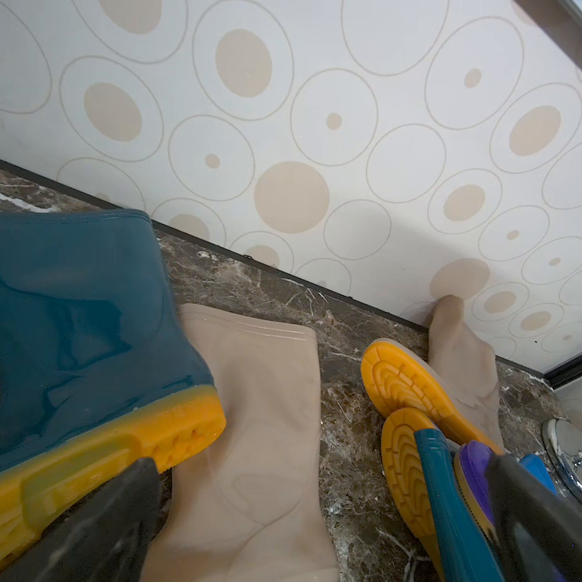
In a mirrored, selfie-style preview of this shot, which way from the beige boot at <245, 530> is the blue boot at <109, 396>: right or left?
A) left B) right
B
If the wrist rolled 180 degrees so the camera is upside down, would the beige boot at <245, 530> show up to the left or right of the blue boot at <109, 396>?
A) right B) left
B
